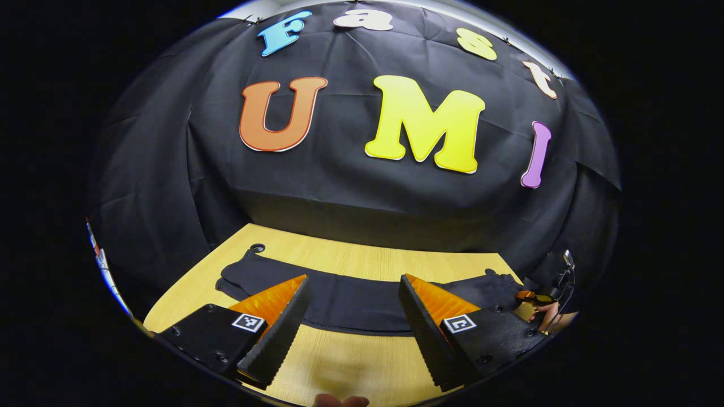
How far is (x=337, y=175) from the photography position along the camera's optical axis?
1.684 feet

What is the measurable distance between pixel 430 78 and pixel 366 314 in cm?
74.0

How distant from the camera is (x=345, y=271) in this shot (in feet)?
1.653

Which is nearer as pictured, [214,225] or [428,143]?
[428,143]

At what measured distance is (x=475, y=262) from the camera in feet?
1.866

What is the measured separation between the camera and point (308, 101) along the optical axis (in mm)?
443

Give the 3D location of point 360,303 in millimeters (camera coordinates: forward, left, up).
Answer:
(380, 2, -267)

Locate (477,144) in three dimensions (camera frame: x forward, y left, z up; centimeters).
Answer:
(43.9, -35.4, 21.4)

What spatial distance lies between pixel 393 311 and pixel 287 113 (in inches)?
27.11

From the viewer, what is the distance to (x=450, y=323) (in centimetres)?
6.3

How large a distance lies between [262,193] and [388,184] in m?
0.418

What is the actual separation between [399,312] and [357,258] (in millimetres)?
258

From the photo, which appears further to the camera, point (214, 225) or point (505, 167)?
point (214, 225)

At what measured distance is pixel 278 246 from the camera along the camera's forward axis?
0.559 metres

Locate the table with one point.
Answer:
(339, 362)

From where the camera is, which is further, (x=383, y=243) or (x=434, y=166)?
(x=383, y=243)

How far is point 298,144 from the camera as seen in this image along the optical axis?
49.1 centimetres

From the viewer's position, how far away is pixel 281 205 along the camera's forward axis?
1.861 feet
